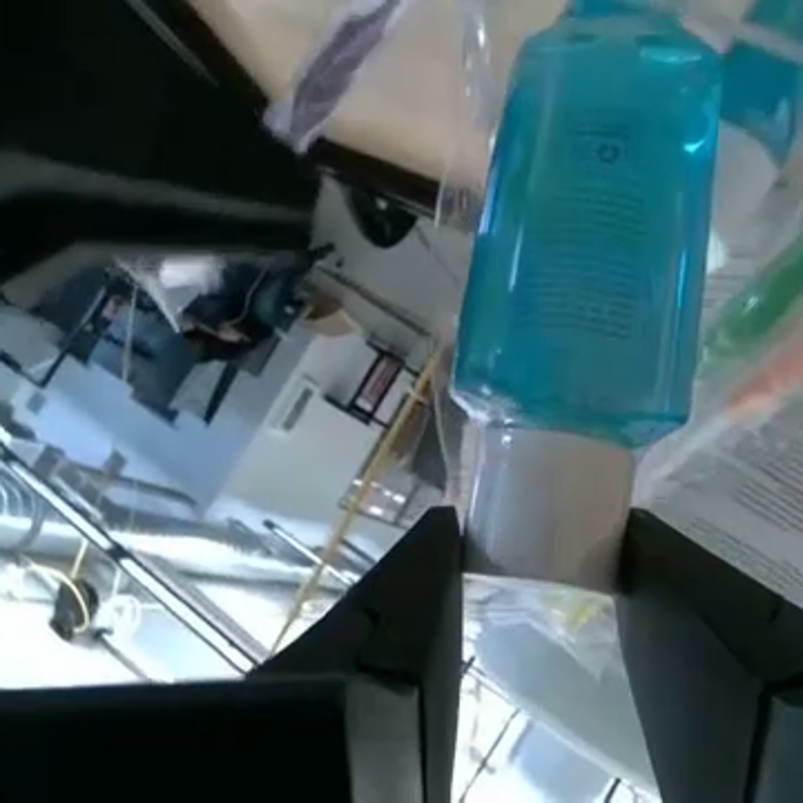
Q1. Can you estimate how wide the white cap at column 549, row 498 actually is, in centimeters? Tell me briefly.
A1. 2.1 centimetres

